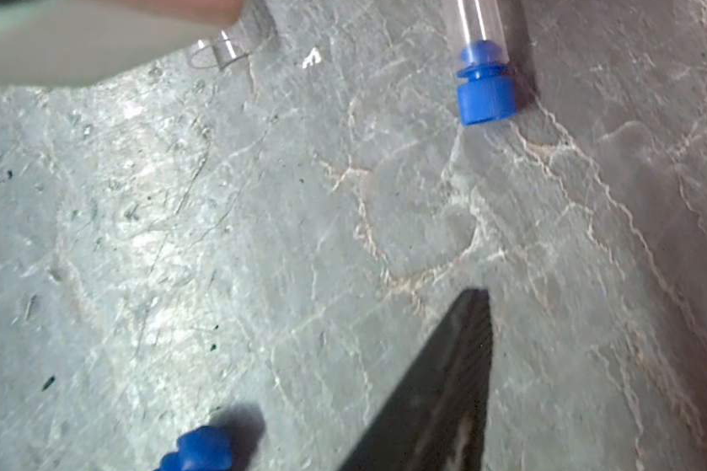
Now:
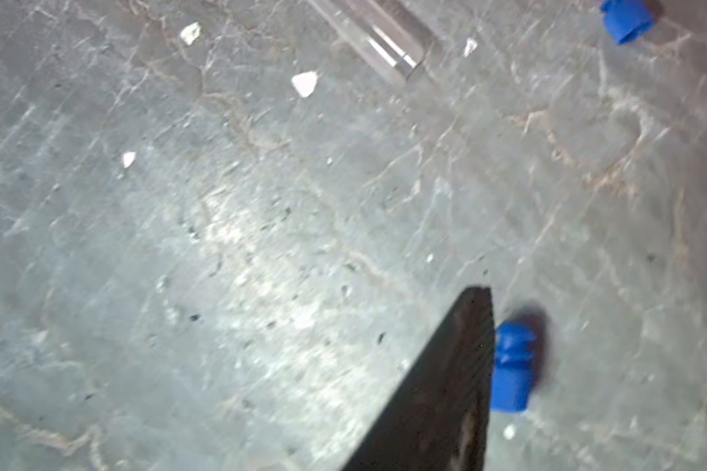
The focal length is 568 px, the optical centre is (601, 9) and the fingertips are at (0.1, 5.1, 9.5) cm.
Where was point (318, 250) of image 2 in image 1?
[21, 240]
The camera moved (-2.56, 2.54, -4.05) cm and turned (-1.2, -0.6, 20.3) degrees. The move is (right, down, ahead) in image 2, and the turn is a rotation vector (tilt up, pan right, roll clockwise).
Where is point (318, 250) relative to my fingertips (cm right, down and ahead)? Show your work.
In image 1: (21, 240)
Lens distortion: small
Corrected for the turn = (21, 240) rotated by (1.2, 0.6, -20.3) degrees = (151, 406)
Shift in x = 151 - 318 = -167 px
Pixels from centre = 151 - 601 = -450 px
Depth = (focal length * move right - pixels from centre * move ahead) / shift = (568 * (-2.56) - (-450) * (-4.05)) / (-167) = (-1454.08 - 1822.5) / (-167) = -3276.58 / (-167) = 19.6 cm
Right of the camera: about -9.8 cm
Down from the camera: about 7.8 cm
From the fingertips = (right, down, depth) - fingertips = (-9.8, 7.8, 19.6) - (0.1, 5.1, 9.5) = (-9.9, 2.7, 10.1) cm
Between the fingers? no
